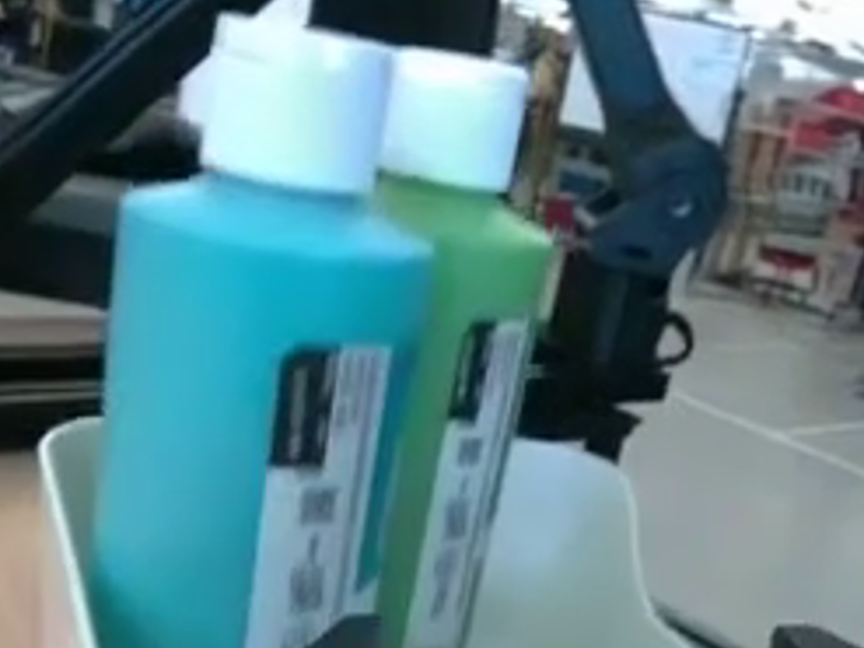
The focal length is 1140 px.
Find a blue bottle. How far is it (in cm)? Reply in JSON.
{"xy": [271, 281], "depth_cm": 15.9}
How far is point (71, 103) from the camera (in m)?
0.393
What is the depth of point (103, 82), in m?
0.398
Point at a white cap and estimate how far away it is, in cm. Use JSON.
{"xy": [302, 78], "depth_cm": 16.1}
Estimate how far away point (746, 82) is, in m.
4.701
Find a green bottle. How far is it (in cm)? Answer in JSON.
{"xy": [456, 92], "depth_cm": 19.9}
